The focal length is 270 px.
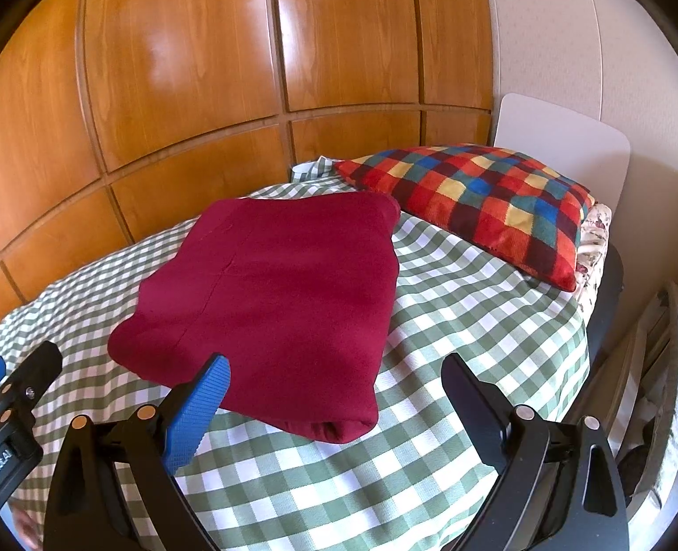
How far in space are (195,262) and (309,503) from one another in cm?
21.1

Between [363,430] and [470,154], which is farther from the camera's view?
[470,154]

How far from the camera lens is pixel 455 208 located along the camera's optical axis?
328 millimetres

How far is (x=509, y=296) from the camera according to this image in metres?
0.24

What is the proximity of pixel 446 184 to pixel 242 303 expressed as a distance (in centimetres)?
32.4

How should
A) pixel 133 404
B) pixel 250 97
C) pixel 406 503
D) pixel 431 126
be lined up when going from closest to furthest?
pixel 406 503
pixel 133 404
pixel 250 97
pixel 431 126

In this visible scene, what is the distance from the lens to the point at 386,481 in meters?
0.14

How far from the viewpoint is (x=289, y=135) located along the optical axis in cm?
52.9

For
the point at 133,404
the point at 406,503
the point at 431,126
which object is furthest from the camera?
the point at 431,126

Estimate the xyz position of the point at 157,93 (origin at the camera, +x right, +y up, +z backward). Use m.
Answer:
(-0.332, 0.339, -0.336)

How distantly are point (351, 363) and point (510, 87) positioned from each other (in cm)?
106.6

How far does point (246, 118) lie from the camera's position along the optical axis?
0.46 meters

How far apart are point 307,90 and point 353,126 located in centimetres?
15.0

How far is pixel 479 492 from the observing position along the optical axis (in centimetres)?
11.9

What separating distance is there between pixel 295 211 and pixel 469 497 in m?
0.30

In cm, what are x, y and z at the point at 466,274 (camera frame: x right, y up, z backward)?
(14.5, 0.1, -28.7)

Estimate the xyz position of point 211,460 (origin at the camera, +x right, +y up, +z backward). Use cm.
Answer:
(-8.9, -12.8, -14.2)

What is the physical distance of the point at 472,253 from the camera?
0.30 metres

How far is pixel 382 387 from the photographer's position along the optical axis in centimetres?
19.2

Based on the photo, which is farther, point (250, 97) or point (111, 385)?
point (250, 97)

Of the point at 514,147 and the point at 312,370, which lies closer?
the point at 312,370

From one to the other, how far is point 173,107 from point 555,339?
2.158ft

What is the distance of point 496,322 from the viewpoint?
0.22m
